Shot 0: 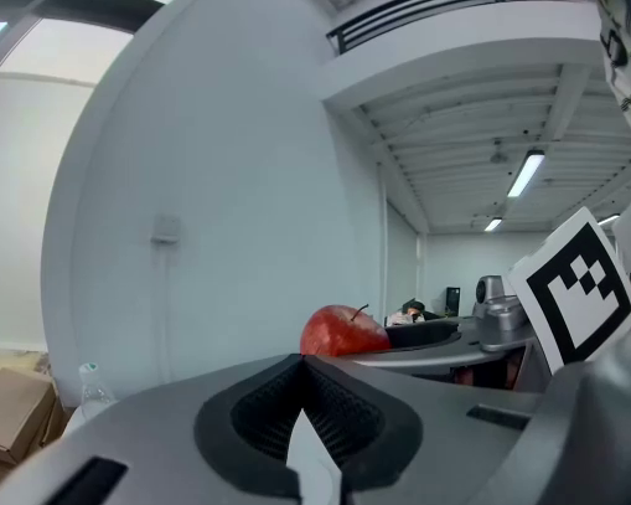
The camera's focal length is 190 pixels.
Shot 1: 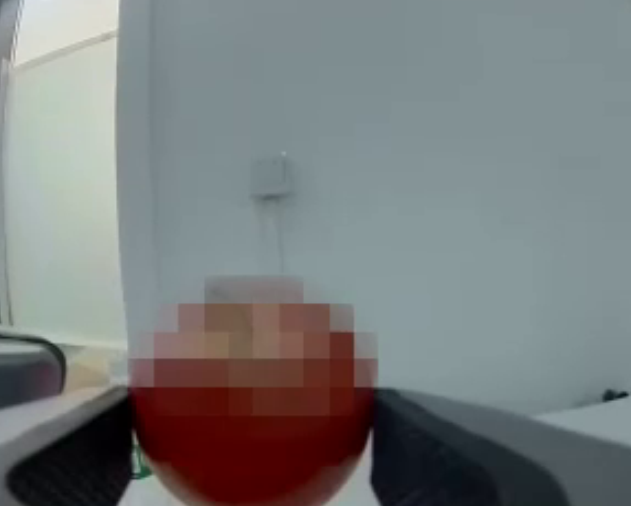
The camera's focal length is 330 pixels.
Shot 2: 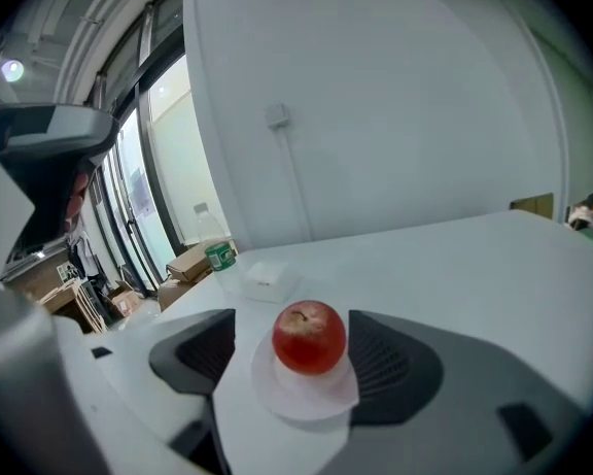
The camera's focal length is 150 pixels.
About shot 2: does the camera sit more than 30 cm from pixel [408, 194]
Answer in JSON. {"value": true}
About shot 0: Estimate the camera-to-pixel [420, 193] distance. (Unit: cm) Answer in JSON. {"value_cm": 314.2}
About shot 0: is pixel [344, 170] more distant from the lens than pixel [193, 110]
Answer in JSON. {"value": true}
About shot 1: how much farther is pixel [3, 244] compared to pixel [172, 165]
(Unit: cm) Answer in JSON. {"value_cm": 35.3}
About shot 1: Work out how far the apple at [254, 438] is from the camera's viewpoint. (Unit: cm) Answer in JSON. {"value_cm": 7.2}
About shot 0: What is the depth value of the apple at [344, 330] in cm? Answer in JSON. {"value_cm": 13.1}
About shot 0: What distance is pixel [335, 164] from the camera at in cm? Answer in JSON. {"value_cm": 125.8}
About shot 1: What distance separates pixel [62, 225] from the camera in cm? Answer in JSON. {"value_cm": 101.2}
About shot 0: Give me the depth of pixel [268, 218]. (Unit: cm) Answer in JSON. {"value_cm": 79.9}
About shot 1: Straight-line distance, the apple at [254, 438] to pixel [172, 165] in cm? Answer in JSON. {"value_cm": 71.0}
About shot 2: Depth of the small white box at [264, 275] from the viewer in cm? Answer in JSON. {"value_cm": 30.0}
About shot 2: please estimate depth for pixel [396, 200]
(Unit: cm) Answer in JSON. {"value_cm": 52.7}
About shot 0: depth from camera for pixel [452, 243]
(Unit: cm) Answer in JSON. {"value_cm": 458.5}
